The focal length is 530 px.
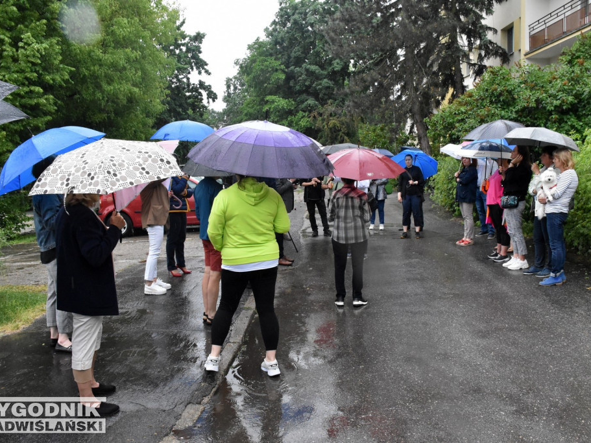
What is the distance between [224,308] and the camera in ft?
14.9

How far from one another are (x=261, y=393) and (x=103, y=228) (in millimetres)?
1785

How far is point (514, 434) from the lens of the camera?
3.48m

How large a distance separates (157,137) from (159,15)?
73.4 ft

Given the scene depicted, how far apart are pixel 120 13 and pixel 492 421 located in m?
23.3

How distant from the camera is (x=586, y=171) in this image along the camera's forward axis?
8.00 metres

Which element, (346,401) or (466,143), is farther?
(466,143)

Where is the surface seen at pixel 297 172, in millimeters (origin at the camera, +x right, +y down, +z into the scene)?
(15, -375, 4110)

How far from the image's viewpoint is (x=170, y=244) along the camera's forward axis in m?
8.36

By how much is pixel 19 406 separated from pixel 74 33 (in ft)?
55.9

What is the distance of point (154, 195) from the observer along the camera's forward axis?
7.27 m

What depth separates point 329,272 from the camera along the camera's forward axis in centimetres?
868

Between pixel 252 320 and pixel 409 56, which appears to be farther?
pixel 409 56

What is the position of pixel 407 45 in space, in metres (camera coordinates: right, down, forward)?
(5.07, -7.97, 23.99)

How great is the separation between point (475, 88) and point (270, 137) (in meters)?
12.2

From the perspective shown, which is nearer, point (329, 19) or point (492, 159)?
point (492, 159)

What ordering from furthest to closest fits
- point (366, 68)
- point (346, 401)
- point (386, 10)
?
point (366, 68) > point (386, 10) > point (346, 401)

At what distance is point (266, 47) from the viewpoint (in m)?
42.2

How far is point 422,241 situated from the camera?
11.0 metres

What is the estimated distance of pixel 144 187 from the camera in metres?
6.71

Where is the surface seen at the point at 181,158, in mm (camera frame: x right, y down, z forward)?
(-8430, -4674, 39685)

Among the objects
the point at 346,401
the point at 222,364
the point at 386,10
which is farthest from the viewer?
the point at 386,10

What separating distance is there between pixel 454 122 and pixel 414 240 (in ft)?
17.9
